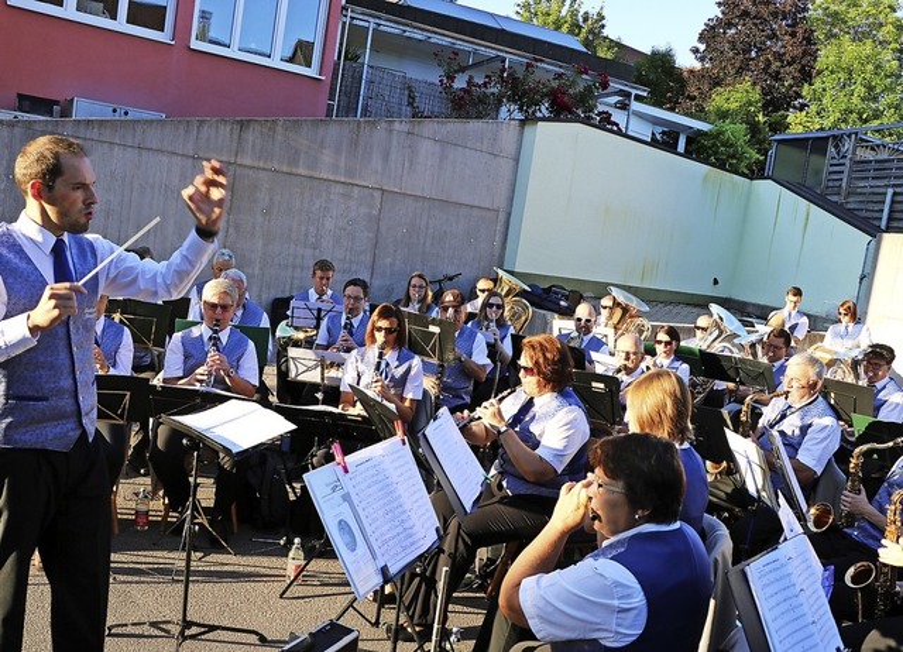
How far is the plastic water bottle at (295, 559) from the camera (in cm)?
555.9
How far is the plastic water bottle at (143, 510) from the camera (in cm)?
621.1
